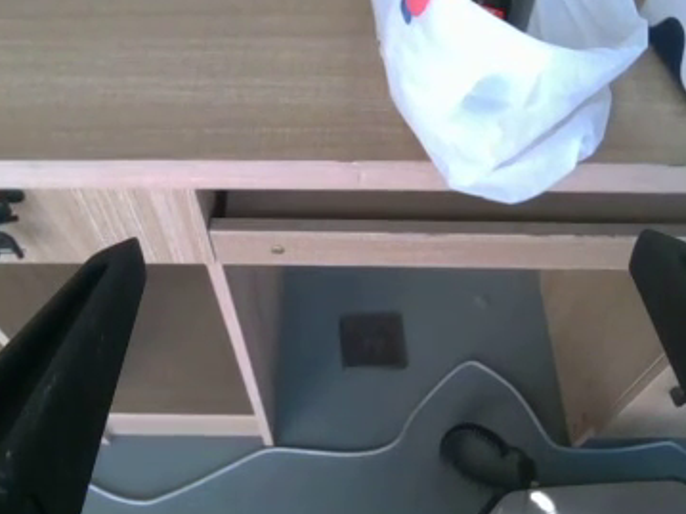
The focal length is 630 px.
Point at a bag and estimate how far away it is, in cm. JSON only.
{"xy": [499, 88], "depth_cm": 32.9}
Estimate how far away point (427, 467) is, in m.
0.978
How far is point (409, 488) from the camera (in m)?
0.960
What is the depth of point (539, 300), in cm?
114.5
